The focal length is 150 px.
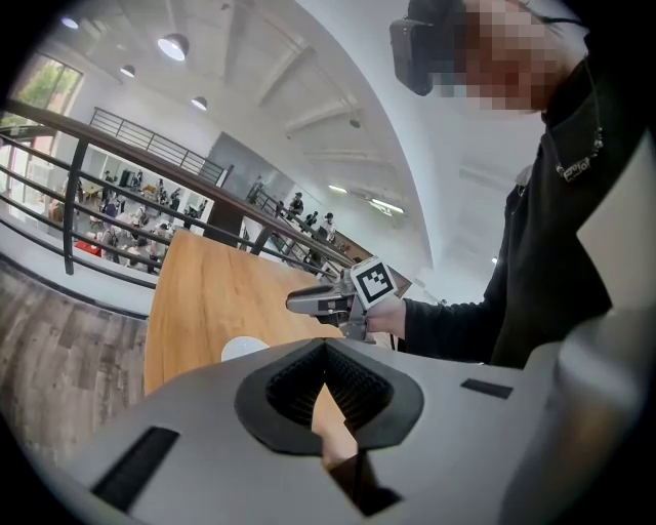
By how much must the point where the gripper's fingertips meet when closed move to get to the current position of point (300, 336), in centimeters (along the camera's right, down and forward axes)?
(-10.2, 20.3, 41.6)

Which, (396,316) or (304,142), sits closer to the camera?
(396,316)

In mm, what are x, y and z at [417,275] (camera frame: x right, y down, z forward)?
(2382, 255, 3738)

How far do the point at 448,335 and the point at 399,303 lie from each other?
111 mm

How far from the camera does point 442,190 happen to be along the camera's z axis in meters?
1.729

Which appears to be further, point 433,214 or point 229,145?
point 229,145

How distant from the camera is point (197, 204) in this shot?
3.838 metres

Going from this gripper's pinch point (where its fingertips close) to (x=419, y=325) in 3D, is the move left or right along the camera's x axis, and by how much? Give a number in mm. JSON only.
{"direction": "right", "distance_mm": 158}

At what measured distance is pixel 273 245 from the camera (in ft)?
9.854

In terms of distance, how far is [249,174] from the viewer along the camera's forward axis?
4482mm

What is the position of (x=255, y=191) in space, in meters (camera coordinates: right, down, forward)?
(-2.445, -2.560, 4.764)

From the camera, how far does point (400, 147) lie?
0.979 m

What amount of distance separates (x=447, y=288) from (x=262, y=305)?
4151mm

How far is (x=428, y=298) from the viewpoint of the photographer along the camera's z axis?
3396 mm

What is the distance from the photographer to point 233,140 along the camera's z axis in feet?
11.602

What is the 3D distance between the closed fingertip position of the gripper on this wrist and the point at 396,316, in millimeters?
195

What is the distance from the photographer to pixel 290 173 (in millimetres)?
5003

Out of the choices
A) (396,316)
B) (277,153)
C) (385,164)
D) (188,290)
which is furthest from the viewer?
(277,153)

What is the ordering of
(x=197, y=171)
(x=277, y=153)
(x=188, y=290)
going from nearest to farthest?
1. (x=188, y=290)
2. (x=197, y=171)
3. (x=277, y=153)

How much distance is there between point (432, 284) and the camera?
3461 mm

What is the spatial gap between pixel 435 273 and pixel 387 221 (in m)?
2.086

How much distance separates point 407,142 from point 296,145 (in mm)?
4886

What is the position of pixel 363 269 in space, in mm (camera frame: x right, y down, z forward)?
(58, 6, 244)

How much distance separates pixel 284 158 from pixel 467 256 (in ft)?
20.323

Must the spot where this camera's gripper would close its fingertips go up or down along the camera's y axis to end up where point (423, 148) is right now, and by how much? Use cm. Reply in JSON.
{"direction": "up", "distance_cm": 119.6}

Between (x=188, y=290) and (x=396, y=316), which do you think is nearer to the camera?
(x=396, y=316)

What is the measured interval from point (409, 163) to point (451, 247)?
3.403m
